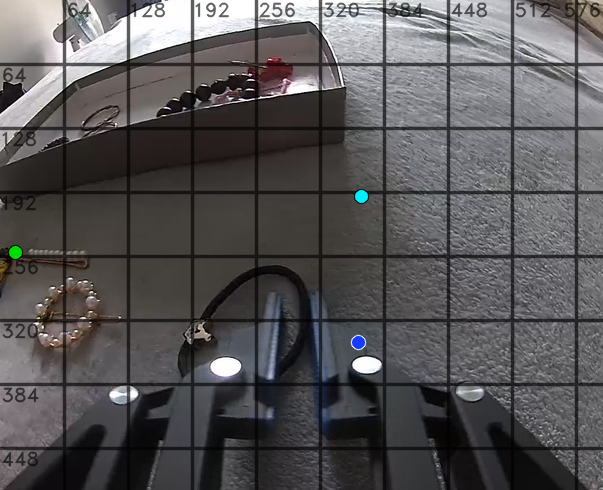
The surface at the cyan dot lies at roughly 160mm from the camera.
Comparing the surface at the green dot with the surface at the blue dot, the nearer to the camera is the surface at the blue dot.
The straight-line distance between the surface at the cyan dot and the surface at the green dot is 224mm.
